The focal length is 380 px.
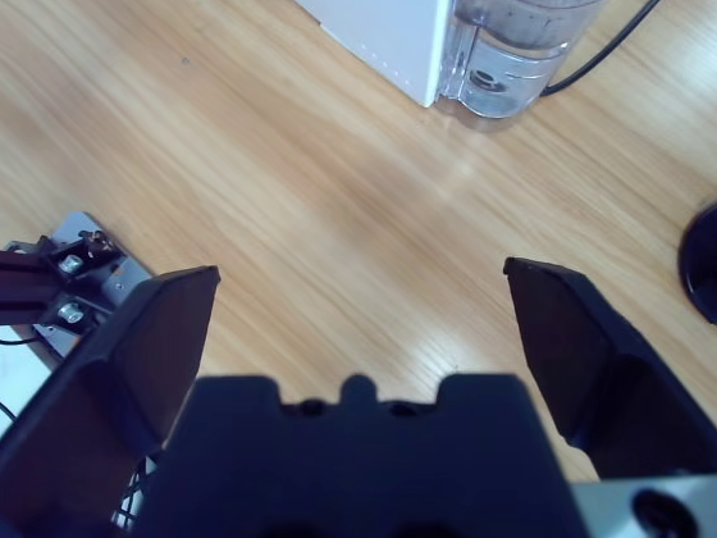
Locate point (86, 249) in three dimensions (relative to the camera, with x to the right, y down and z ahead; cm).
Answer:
(-23.5, -1.7, 33.2)

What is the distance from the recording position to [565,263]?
31.1cm

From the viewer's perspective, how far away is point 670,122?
312 mm

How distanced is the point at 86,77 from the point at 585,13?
1.390 ft

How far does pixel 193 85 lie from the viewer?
0.36 metres

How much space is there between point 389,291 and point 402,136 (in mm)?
135

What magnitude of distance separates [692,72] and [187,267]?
18.25 inches

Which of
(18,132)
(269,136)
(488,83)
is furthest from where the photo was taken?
(18,132)

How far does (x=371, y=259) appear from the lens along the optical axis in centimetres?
32.9

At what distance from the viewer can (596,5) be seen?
0.612 feet

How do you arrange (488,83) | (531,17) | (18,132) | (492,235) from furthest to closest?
(18,132) > (492,235) > (488,83) > (531,17)

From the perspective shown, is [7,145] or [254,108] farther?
[7,145]

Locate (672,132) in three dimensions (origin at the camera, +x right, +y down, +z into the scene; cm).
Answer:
(25.9, -11.2, 31.1)

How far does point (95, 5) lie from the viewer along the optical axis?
38.4cm

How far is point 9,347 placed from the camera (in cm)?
36.0

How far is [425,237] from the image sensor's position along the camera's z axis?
1.070 feet

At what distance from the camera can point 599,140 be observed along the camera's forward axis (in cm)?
31.8

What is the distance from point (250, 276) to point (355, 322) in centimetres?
10.2

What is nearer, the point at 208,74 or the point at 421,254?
the point at 421,254

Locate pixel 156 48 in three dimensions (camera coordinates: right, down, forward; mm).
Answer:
(-191, -209, 371)

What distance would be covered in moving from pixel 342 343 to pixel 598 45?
333 mm

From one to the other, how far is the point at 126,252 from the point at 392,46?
0.29m
